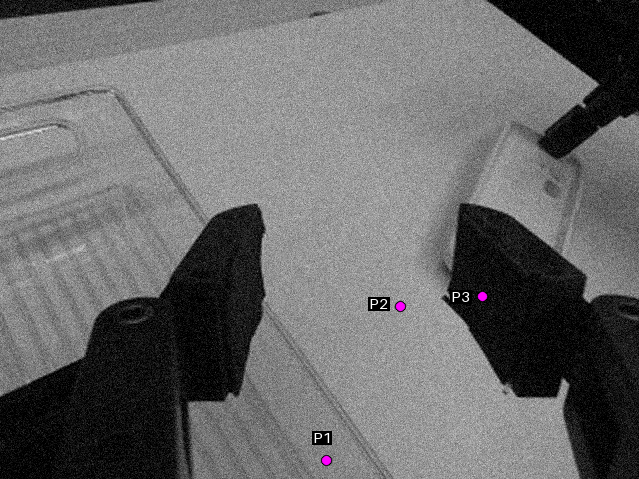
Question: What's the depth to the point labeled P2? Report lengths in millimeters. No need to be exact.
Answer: ~275 mm

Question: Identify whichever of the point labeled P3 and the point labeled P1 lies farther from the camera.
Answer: The point labeled P1

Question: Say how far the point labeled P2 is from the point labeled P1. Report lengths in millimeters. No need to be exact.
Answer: ~103 mm

